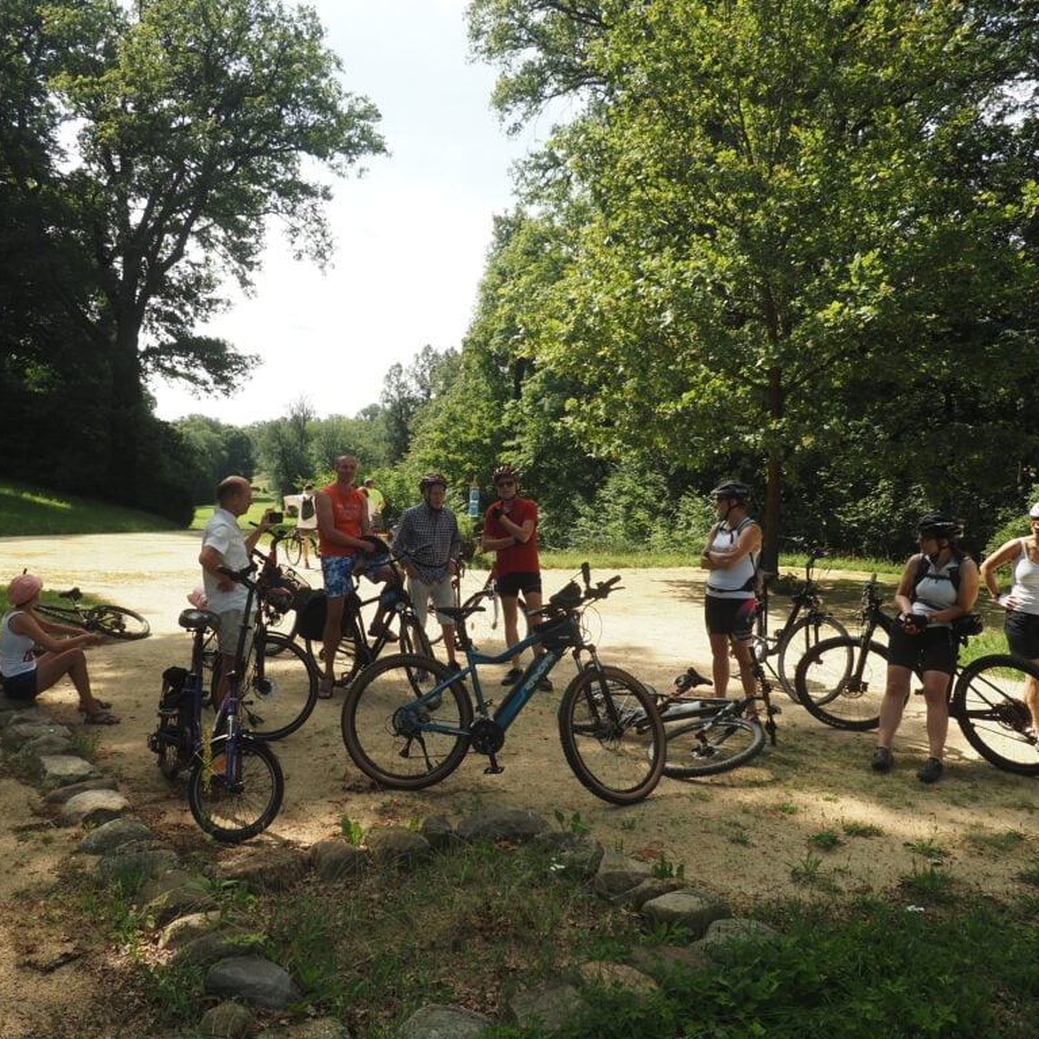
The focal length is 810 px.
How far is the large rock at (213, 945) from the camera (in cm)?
325.0
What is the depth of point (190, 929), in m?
3.371
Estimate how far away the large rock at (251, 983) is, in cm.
307.8
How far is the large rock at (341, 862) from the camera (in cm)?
410.2
